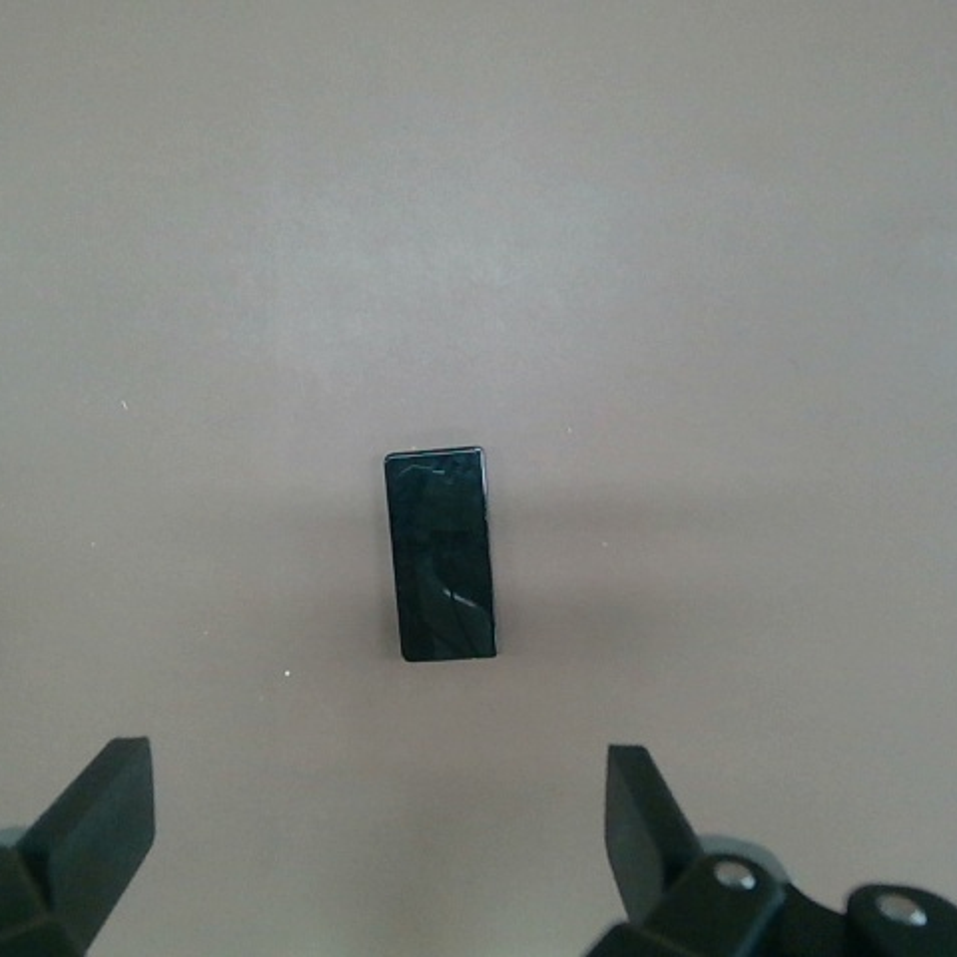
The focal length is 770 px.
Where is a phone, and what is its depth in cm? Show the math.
Location: (439, 527)
Edge pixels: (433, 452), (448, 658)
Size in the image = √((448 − 433)² + (658 − 452)²) = 207 px
Actual size ≈ 15.4 cm
Distance = focal length × actual size ÷ size in the image = 770 × 15.4 ÷ 207 = 57.3 cm
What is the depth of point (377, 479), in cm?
56.6
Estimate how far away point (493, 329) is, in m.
0.549
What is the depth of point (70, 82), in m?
0.533
